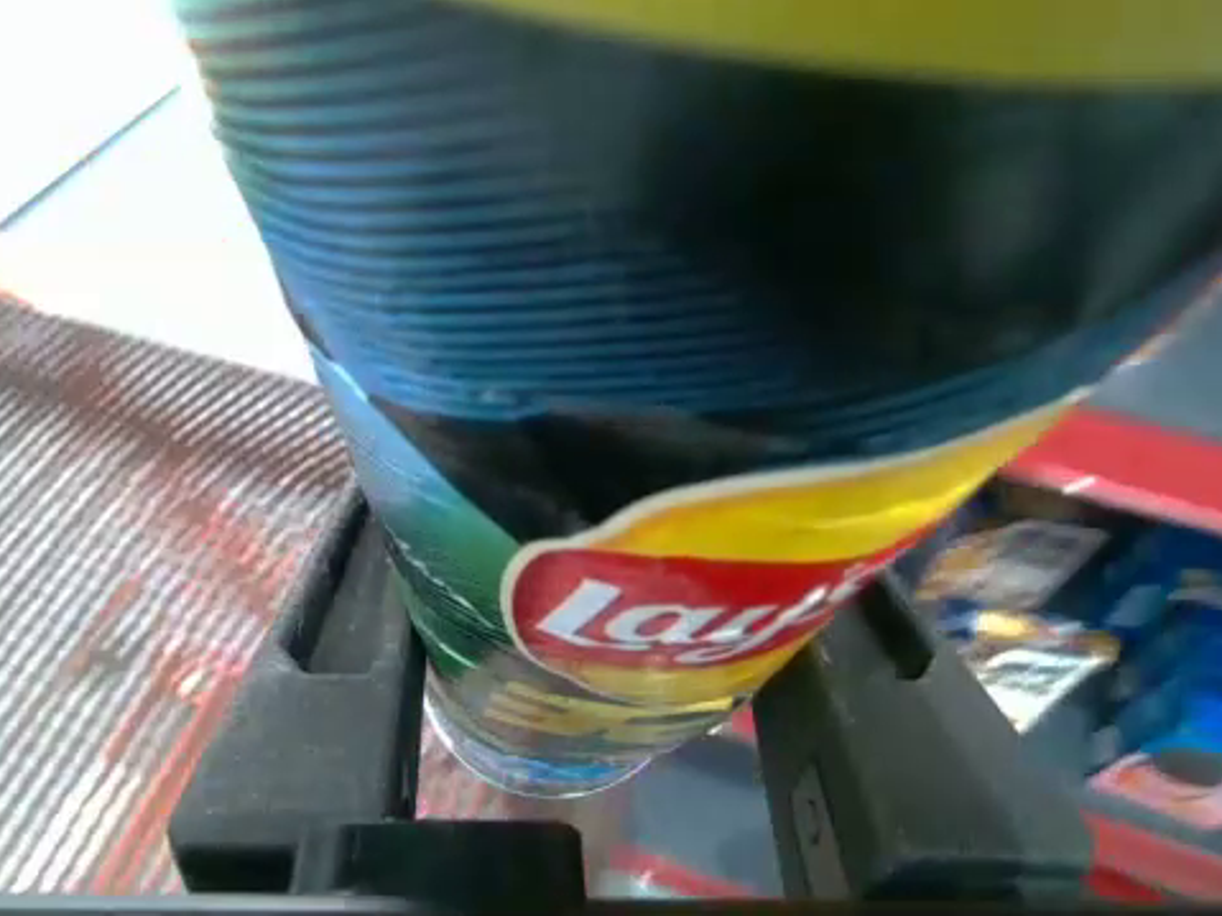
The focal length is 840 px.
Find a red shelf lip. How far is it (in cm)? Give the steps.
Location: (1167, 473)
Edges: (1163, 519), (1186, 433)
Size in pixels = sqrt((1186 - 1163)^2 + (519 - 433)^2) = 89 px
Physical size ≈ 4.8 cm
Distance = focal length * physical size / size in pixels = 840 * 4.8 / 89 = 45.3 cm
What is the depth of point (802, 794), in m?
0.08
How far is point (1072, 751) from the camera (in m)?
0.70
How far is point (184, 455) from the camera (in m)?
0.55
